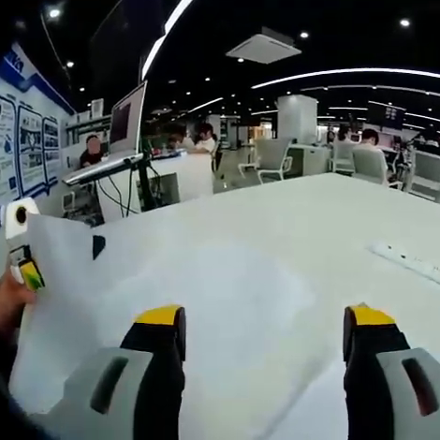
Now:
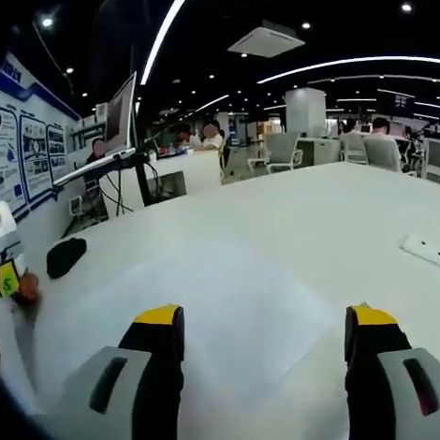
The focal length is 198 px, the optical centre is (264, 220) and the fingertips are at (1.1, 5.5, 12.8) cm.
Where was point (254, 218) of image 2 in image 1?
[255, 223]
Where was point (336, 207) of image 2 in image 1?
[323, 215]
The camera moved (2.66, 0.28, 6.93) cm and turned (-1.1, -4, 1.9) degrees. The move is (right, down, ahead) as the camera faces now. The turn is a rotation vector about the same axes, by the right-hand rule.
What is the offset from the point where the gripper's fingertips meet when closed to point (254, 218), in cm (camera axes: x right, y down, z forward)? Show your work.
In image 1: (255, 223)
Lens distortion: small
With the camera's turn undone = (255, 223) rotated by (1.1, 4, -1.9) degrees = (269, 219)
Disparity in x = 269 - 254 = 15 px
Pixels from centre = 269 - 264 = 5 px
Depth = (focal length * move right - pixels from centre * move ahead) / disparity = (198 * 2.66 - 5 * 6.93) / 15 = (526.68 - 34.65) / 15 = 492.03 / 15 = 32.8 cm
Right of the camera = (x - centre x) * depth / focal length = (254 - 264) * 32.8 / 198 = -1.7 cm
Down from the camera = (y - centre y) * depth / focal length = (218 - 220) * 32.8 / 198 = -0.3 cm
Offset = (right, down, depth) - fingertips = (-1.7, -0.3, 32.8) - (1.1, 5.5, 12.8) = (-2.8, -5.8, 20.0) cm
Would the fingertips close on that exact spot? no
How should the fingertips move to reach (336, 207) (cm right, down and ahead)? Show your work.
In image 1: (323, 215)
Lens distortion: small
With the camera's turn undone = (323, 215) rotated by (1.1, 4, -1.9) degrees = (338, 209)
Disparity in x = 338 - 336 = 2 px, too small to triangulate
Depth: about 34.7 cm
Right of the camera: about 13.3 cm
Down from the camera: about -2.4 cm
Offset = (right, down, depth) - fingertips = (13.3, -2.4, 34.7) - (1.1, 5.5, 12.8) = (12.2, -7.9, 21.9) cm
Would the fingertips close on that exact spot? no
